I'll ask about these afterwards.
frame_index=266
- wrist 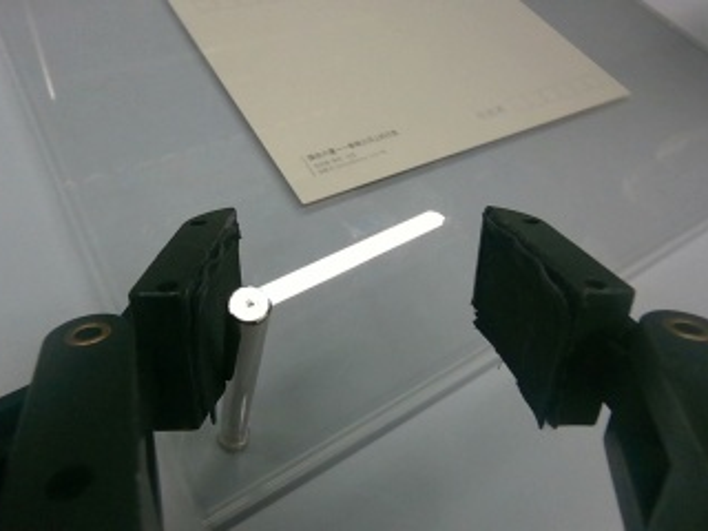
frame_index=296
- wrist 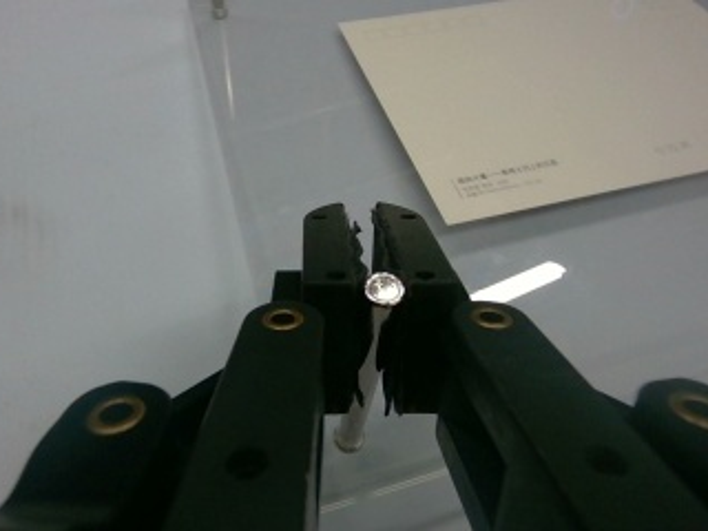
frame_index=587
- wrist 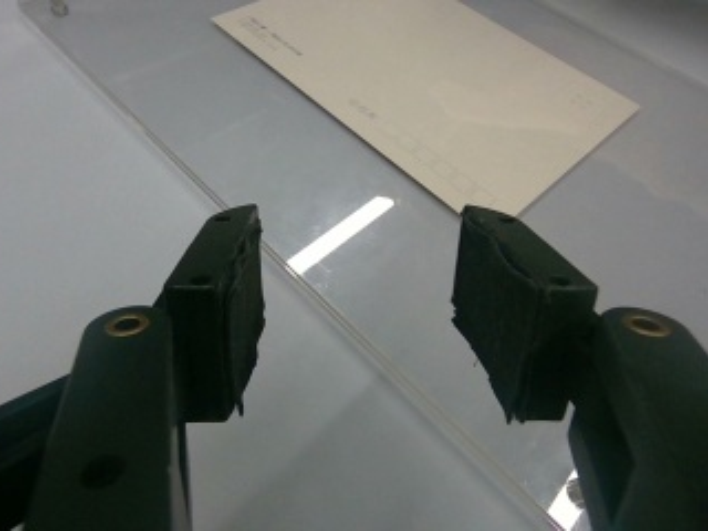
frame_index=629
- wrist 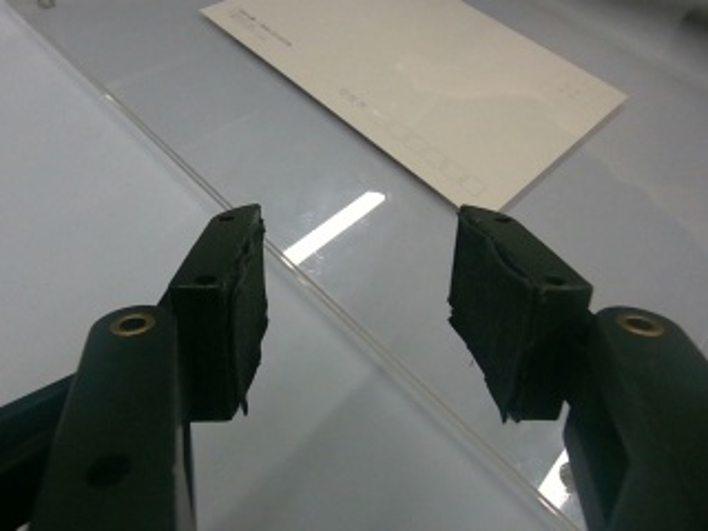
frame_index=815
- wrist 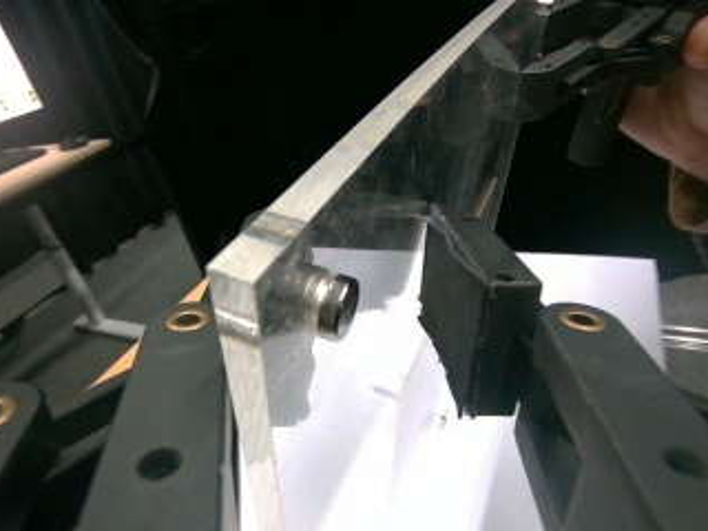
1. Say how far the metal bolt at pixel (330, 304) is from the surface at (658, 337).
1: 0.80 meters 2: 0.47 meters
2
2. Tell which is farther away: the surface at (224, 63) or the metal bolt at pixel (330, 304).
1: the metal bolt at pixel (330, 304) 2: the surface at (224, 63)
2
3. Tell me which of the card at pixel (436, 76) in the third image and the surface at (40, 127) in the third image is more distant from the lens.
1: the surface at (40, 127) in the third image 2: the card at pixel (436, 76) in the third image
2
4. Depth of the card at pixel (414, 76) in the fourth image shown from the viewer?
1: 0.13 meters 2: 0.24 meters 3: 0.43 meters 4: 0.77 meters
2
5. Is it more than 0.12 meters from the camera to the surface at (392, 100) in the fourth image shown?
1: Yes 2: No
1
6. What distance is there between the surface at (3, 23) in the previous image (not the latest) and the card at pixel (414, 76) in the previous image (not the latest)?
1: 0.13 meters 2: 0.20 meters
2
